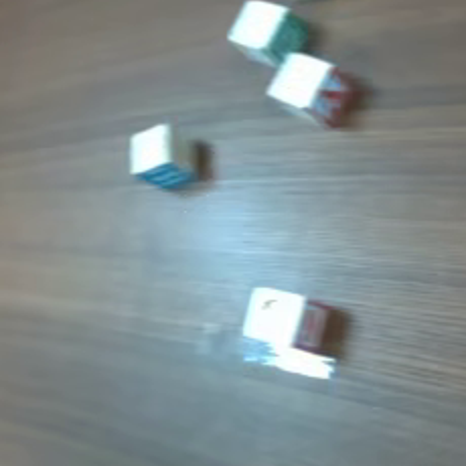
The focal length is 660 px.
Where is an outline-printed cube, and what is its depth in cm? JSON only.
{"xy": [268, 33], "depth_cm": 41.3}
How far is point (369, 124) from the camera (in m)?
0.39
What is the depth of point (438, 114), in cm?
36.6
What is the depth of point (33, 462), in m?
0.47
